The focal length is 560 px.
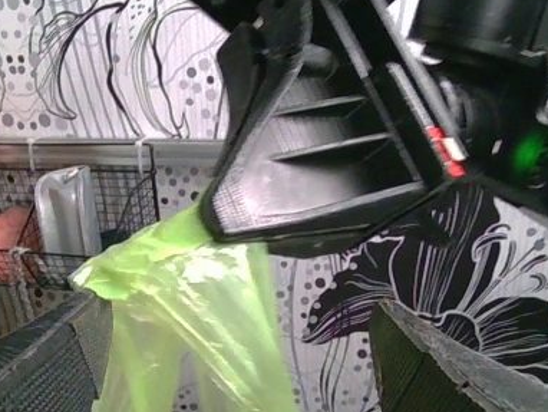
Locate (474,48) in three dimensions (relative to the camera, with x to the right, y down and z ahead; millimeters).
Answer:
(83, -65, 240)

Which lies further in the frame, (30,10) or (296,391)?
(296,391)

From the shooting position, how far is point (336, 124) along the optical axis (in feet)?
0.658

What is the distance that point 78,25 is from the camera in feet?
2.330

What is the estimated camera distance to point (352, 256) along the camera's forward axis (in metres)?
0.768

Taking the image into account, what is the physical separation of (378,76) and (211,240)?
91mm

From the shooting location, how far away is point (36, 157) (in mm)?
756

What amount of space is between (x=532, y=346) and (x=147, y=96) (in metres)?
0.624

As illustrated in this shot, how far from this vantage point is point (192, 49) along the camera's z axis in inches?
27.64

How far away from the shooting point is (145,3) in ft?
2.264

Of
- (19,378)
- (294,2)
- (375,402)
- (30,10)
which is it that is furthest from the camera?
(375,402)

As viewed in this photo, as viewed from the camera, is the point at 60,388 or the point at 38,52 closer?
the point at 60,388

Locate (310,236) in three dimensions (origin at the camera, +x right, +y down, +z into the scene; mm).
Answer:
(12, 10, 182)

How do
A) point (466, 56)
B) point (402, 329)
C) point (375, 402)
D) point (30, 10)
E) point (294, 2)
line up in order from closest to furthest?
1. point (402, 329)
2. point (294, 2)
3. point (466, 56)
4. point (30, 10)
5. point (375, 402)

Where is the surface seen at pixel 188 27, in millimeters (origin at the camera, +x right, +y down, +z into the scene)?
(-105, -216, 693)

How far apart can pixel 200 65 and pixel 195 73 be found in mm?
12

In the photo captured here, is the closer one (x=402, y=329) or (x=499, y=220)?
(x=402, y=329)

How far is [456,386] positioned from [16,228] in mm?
697

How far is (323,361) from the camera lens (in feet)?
2.728

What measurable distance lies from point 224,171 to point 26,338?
0.084 metres

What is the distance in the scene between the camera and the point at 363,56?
0.219m

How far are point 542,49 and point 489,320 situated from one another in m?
0.602

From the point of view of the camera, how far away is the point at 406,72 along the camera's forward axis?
0.690 ft
